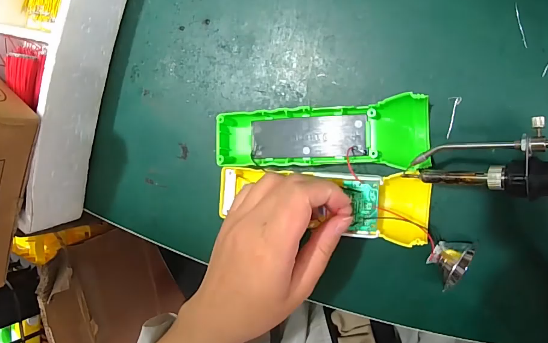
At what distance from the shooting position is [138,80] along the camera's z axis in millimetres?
332

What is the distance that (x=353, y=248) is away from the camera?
0.947 feet

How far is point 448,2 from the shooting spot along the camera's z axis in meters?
0.240

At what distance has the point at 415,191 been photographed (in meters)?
0.262

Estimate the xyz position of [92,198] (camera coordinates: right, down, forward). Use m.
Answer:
(-0.195, 0.032, 0.366)

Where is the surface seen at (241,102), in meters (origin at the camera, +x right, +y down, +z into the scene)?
(-0.027, -0.057, 0.302)

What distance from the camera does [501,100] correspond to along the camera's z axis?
238 mm

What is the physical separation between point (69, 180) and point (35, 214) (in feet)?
0.176

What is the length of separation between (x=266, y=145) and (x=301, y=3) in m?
0.119

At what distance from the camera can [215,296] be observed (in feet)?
0.747

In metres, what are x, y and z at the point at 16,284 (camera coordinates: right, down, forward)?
(-0.325, 0.154, 0.374)

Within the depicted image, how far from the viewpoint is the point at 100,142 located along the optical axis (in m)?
0.353

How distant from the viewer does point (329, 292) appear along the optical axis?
29.8 cm

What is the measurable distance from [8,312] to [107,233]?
0.654 ft

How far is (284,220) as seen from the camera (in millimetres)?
203

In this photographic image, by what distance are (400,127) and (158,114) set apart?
0.700 feet
